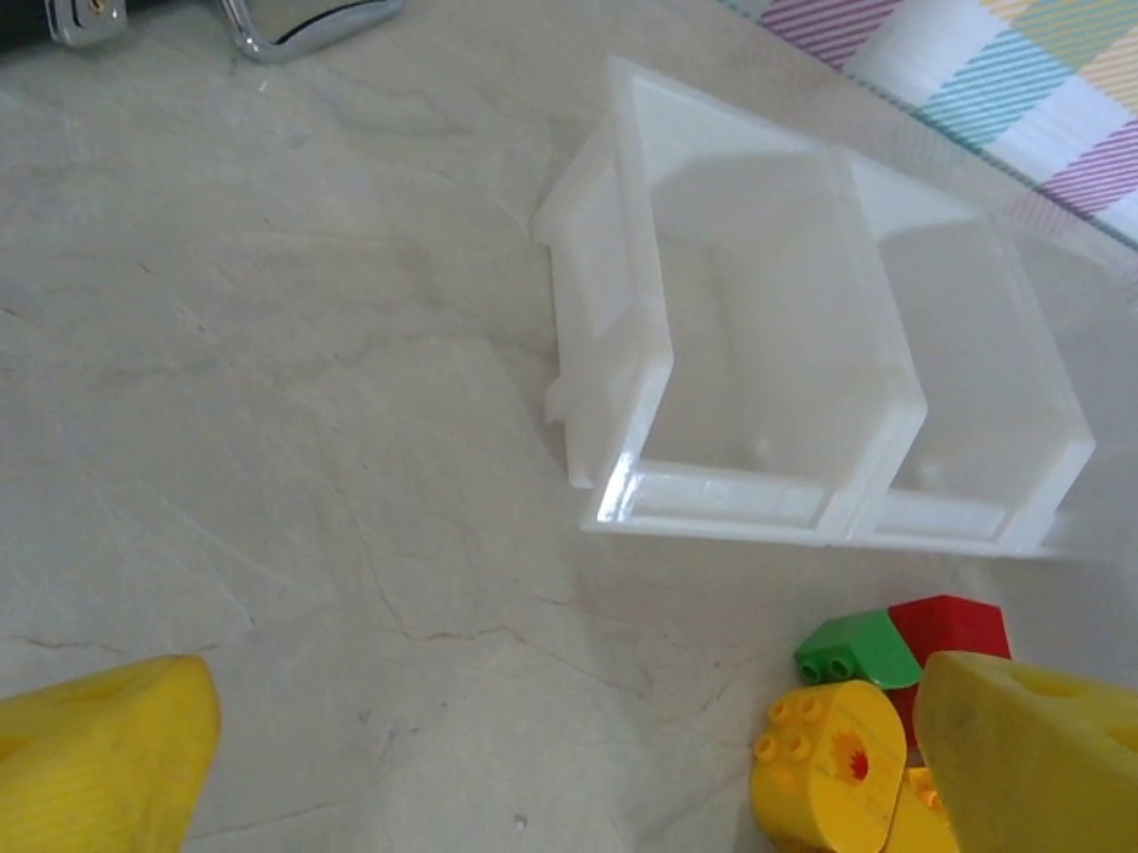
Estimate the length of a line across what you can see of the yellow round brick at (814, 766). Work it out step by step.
Actual size ≈ 5.6 cm
Edges: (753, 766), (904, 766)
Size in pixels = 904 - 753 = 151 px
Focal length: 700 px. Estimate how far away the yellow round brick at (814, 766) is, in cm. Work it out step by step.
Distance from the camera = focal length × actual size / size in pixels = 700 × 5.6 / 151 = 26.0 cm
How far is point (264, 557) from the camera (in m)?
0.218
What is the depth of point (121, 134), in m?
0.252
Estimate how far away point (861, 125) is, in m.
0.535
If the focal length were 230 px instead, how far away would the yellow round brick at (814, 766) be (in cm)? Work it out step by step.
Distance from the camera = focal length × actual size / size in pixels = 230 × 5.6 / 151 = 8.5 cm
